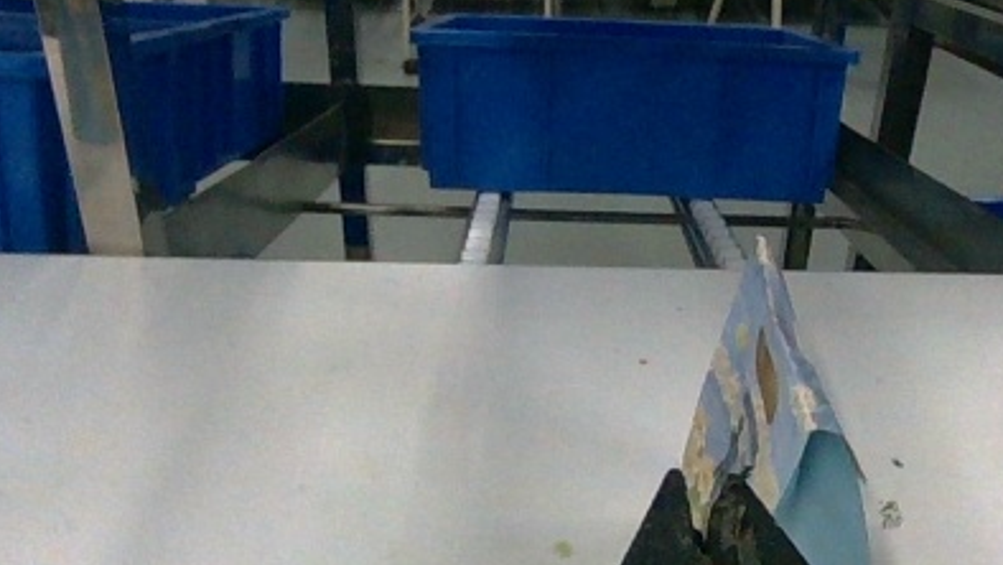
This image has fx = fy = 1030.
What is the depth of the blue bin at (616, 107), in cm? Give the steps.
Real size ≈ 43.9 cm
Endpoints: (421, 100), (838, 115)
Size in the image = √((838 - 421)² + (115 - 100)²) = 417 px
Depth = focal length · real size / size in the image = 1030 · 43.9 / 417 = 108.4 cm
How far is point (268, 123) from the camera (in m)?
1.291
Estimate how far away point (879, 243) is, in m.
1.058
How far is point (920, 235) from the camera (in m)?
0.970
